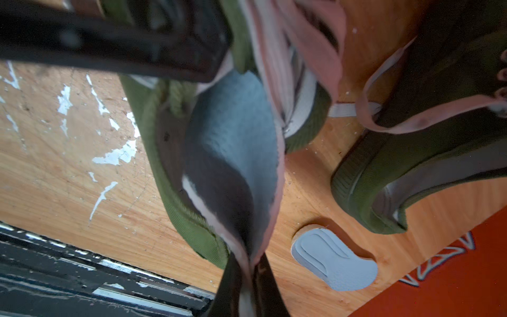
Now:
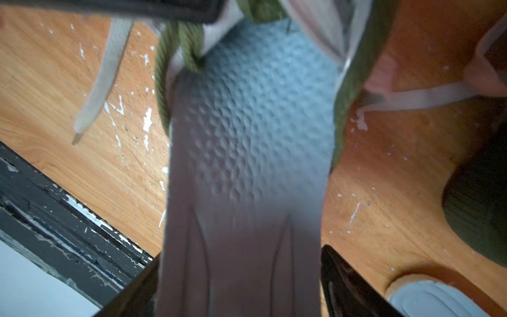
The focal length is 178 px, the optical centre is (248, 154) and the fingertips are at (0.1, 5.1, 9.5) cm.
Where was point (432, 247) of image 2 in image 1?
[321, 207]
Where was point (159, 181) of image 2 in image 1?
[88, 172]
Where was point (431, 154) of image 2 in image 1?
[329, 150]
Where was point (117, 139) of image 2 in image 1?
[11, 120]
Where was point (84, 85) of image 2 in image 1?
out of view
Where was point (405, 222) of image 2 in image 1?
[309, 194]
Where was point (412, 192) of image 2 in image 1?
[316, 174]
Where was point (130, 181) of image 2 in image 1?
[39, 173]
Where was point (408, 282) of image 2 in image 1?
[305, 230]
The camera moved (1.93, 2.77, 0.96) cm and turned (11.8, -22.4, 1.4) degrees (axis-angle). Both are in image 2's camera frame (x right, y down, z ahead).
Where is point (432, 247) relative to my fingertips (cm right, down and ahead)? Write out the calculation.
Same point in image 1: (321, 207)
Lens distortion: small
With the camera's turn undone = (321, 207) rotated by (-11.8, 22.4, -1.4) degrees = (443, 273)
Shift in y = 273 − 247 = 26 px
Pixels from centre = 273 − 154 = 119 px
Depth = (focal length × move down − pixels from centre × move ahead) ÷ shift = (178 × 2.77 − 119 × 0.96) ÷ 26 = (493.06 − 114.24) ÷ 26 = 378.82 ÷ 26 = 14.6 cm
Right of the camera ≈ 15.2 cm
Down from the camera ≈ 7.1 cm
Offset = (right, down, depth) − fingertips = (15.2, 7.1, 14.6) − (0.1, 5.1, 9.5) = (15.1, 2.0, 5.1) cm
Between the fingers? no
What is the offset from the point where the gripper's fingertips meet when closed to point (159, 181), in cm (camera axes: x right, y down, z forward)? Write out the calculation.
Same point in image 1: (88, 172)
Lens distortion: small
With the camera's turn undone = (88, 172) rotated by (-11.8, 22.4, -1.4) degrees = (182, 205)
Shift in y = 205 − 181 = 24 px
Pixels from centre = 205 − 154 = 51 px
Depth = (focal length × move down − pixels from centre × move ahead) ÷ shift = (178 × 2.77 − 51 × 0.96) ÷ 24 = (493.06 − 48.96) ÷ 24 = 444.1 ÷ 24 = 18.5 cm
Right of the camera ≈ -9.2 cm
Down from the camera ≈ 2.6 cm
Offset = (right, down, depth) − fingertips = (-9.2, 2.6, 18.5) − (0.1, 5.1, 9.5) = (-9.3, -2.5, 9.0) cm
Between the fingers? no
